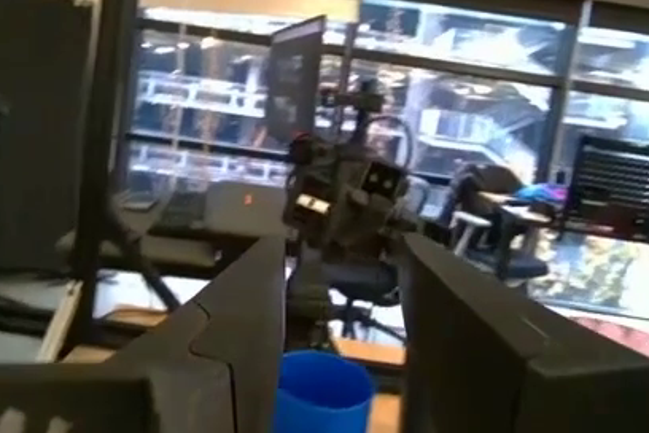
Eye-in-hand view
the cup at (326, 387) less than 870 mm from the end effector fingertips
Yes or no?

yes

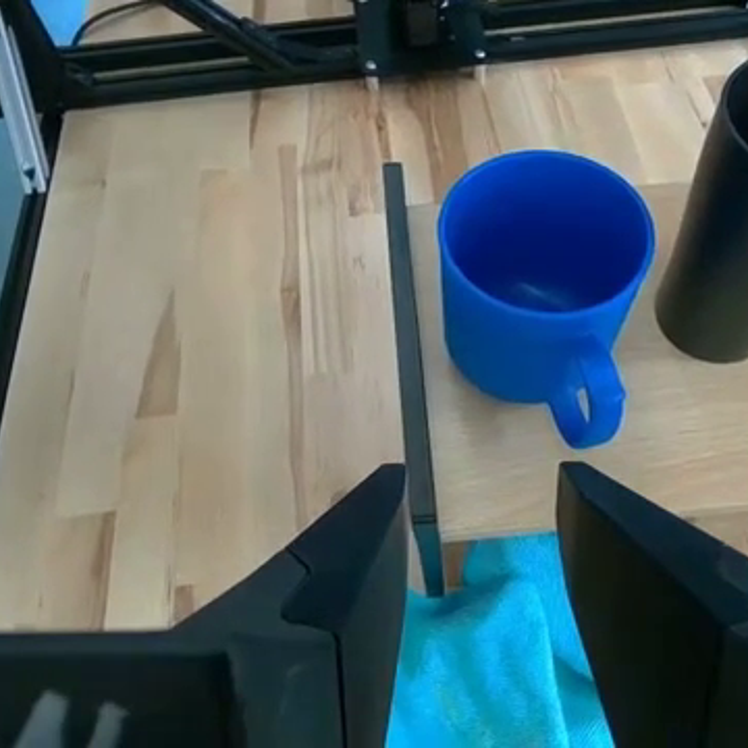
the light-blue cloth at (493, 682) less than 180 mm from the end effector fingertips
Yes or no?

no

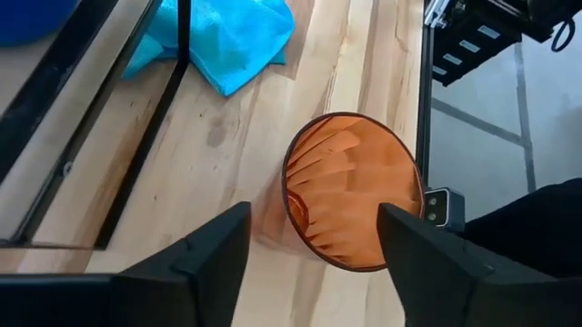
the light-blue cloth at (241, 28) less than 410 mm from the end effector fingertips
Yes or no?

yes

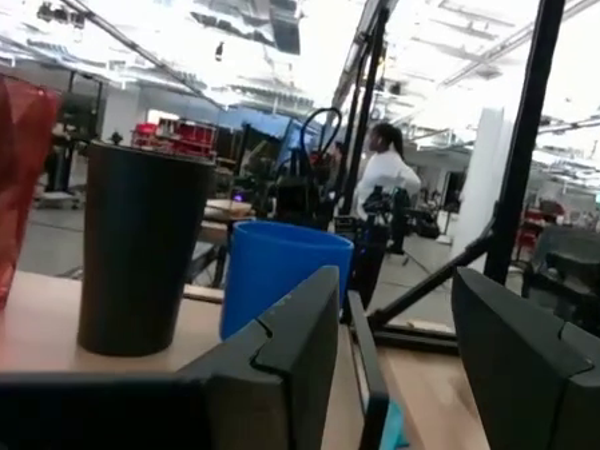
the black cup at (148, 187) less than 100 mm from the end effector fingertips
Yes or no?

no

